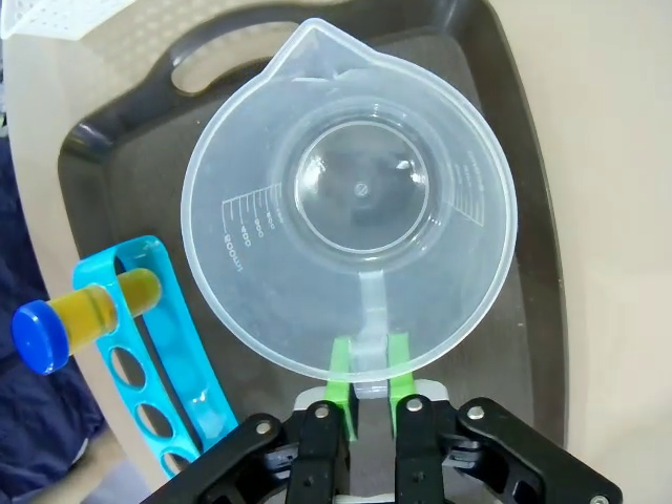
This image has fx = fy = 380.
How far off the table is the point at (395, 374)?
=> Approximately 11.5 cm.
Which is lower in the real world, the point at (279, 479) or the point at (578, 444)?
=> The point at (578, 444).
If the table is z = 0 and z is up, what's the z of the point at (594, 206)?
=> Approximately 0.0 cm.
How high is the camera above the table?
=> Approximately 22.0 cm.
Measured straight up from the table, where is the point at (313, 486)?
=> Approximately 15.8 cm.
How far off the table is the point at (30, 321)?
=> Approximately 11.7 cm.
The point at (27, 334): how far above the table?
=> Approximately 11.8 cm.
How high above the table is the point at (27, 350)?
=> Approximately 11.9 cm.
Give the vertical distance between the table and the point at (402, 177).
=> Approximately 2.6 cm.
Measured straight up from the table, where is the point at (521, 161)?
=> Approximately 2.0 cm.
